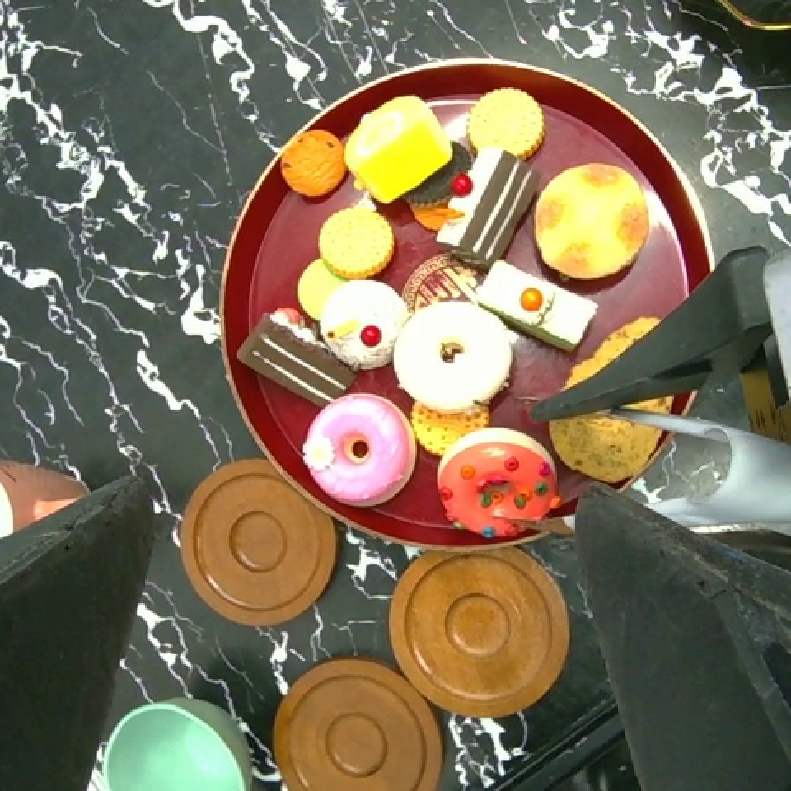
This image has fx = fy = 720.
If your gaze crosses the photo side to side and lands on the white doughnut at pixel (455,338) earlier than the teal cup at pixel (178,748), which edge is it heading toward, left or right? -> left
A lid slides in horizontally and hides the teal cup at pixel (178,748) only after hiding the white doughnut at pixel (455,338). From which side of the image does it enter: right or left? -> right
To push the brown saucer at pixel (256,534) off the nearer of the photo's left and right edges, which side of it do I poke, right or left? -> right
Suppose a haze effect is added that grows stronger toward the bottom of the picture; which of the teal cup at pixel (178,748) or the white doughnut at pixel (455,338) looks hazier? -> the teal cup
